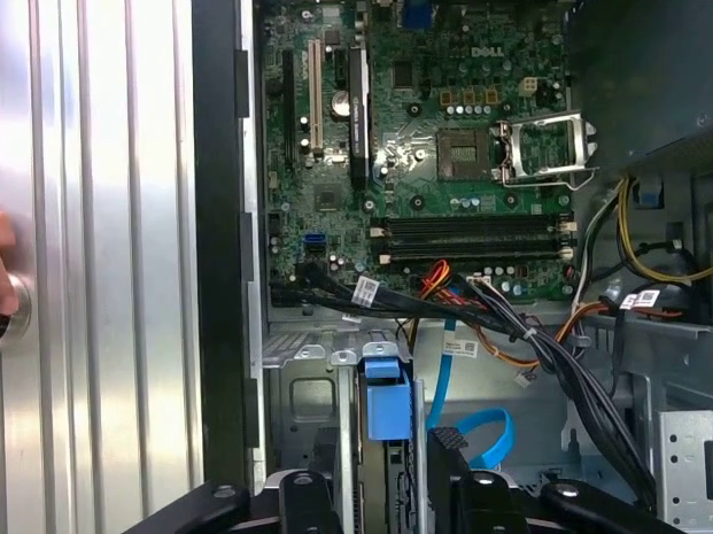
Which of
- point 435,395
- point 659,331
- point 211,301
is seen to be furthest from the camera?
point 435,395

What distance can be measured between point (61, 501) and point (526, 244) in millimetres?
434

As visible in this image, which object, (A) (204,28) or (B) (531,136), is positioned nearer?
(A) (204,28)

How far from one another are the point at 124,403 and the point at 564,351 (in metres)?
0.343

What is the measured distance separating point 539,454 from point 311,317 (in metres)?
0.222

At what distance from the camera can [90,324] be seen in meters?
0.376

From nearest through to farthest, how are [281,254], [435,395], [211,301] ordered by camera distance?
[211,301]
[435,395]
[281,254]

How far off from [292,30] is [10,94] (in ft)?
0.791

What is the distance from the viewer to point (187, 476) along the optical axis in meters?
0.374

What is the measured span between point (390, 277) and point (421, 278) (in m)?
0.024

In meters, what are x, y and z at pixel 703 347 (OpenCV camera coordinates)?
(0.181, 0.042, 0.235)

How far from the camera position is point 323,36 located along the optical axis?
1.207ft

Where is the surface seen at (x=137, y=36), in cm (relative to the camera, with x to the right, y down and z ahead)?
(-18.5, -19.4, 38.2)

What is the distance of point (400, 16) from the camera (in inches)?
14.58

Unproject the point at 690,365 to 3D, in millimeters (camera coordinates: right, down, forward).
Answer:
(181, 54, 244)

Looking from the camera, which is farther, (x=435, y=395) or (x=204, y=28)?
(x=435, y=395)

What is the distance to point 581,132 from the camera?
0.345 metres

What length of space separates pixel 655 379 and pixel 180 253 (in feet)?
1.155

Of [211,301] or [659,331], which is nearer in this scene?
[211,301]

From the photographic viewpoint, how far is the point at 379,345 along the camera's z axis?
0.224 metres

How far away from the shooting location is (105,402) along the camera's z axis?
0.374 metres

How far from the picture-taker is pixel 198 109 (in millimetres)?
205

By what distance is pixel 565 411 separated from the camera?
379 millimetres
